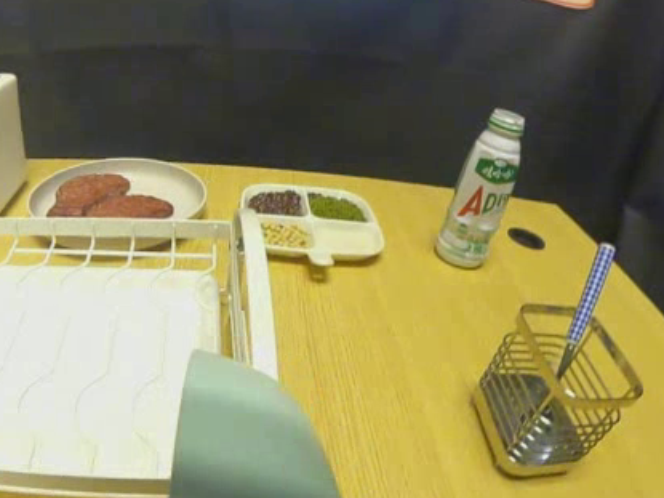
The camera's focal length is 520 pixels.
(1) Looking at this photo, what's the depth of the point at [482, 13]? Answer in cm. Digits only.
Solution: 78.0
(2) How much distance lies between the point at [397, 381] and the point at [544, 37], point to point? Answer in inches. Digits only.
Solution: 30.8
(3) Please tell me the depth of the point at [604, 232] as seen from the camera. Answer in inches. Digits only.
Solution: 40.6
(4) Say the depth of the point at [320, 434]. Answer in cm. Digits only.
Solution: 32.3
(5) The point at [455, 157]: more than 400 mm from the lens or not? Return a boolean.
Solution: true
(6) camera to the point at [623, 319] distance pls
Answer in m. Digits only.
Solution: 0.510
